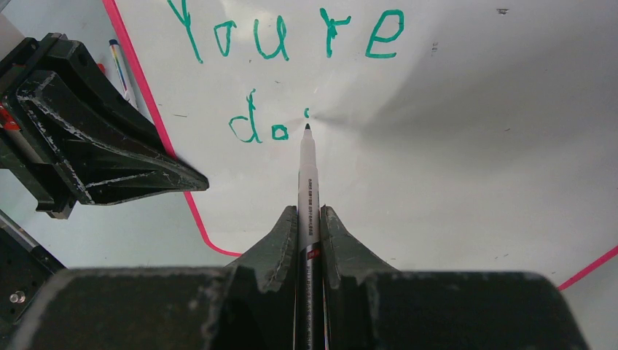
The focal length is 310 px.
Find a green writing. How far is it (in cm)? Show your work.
Location: (374, 34)
Endpoints: (373, 30), (397, 37)
Size in the image = sqrt((397 - 373)**2 + (37 - 30)**2) = 25 px
Real size ~ 1.2 cm
Distance from the camera = focal length * real size / size in the image = 310 * 1.2 / 25 = 14.9 cm
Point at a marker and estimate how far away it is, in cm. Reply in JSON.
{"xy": [310, 302], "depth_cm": 10.0}
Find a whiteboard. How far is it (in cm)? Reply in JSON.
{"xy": [455, 102], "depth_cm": 17.0}
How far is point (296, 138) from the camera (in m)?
0.205
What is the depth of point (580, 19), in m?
0.135
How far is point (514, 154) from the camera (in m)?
0.189
